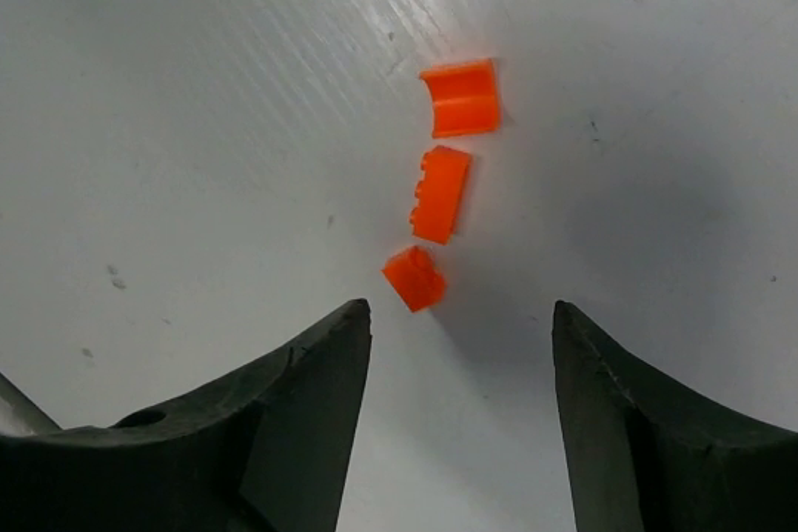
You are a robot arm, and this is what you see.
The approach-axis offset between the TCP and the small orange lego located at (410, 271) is 1.7 cm.
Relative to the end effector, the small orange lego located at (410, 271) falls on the left.
